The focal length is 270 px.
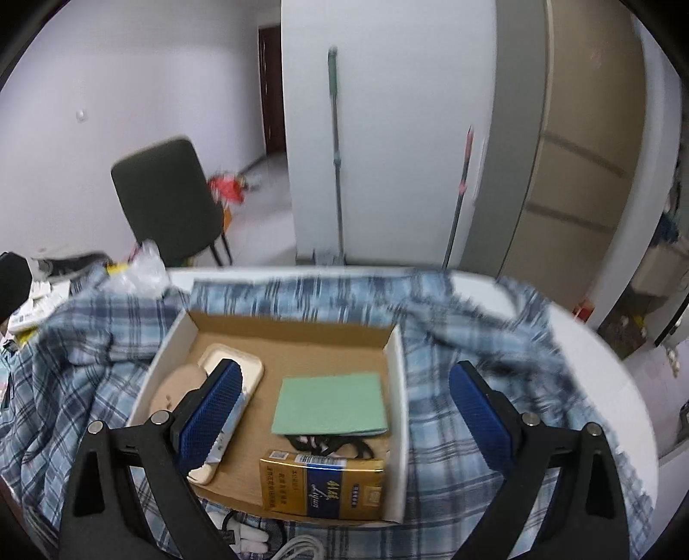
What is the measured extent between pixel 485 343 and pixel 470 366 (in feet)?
0.568

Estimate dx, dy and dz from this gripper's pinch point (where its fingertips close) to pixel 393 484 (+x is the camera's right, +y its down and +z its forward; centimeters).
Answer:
(3.7, 11.2, 2.8)

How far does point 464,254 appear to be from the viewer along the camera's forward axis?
1.364 metres

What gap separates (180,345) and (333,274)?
0.229 metres

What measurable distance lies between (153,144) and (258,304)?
2.130 metres

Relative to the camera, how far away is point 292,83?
91.3 cm

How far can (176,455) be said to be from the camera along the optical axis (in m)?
0.054

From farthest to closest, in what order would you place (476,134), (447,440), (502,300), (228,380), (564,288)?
(476,134), (564,288), (502,300), (447,440), (228,380)

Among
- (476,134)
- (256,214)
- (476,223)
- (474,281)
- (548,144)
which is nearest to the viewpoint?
(474,281)

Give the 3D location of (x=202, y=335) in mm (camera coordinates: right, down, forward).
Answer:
(-173, 59, 288)

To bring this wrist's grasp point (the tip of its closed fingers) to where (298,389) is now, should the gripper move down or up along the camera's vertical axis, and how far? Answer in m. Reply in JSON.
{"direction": "down", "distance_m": 0.060}

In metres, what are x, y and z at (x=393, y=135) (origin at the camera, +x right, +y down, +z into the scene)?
(0.224, -0.682, 1.032)

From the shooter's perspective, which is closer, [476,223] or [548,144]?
[548,144]

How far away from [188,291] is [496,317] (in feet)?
1.353

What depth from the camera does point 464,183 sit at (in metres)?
0.831

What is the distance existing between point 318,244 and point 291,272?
111.6 centimetres

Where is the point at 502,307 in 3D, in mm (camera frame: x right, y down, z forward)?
(229, 29, 332)

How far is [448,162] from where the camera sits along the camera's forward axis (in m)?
1.070

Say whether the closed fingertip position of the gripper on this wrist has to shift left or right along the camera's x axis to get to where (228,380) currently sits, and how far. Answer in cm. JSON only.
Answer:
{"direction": "left", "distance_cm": 4.8}

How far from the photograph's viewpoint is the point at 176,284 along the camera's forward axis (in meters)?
0.361

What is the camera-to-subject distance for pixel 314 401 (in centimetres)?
22.2

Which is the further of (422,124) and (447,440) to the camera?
(422,124)

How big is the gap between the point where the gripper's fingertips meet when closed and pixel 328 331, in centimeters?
14.1

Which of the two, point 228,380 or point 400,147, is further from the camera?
point 400,147

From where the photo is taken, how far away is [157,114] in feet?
4.497

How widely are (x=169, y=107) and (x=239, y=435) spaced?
2497 millimetres

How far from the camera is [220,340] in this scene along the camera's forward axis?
284mm
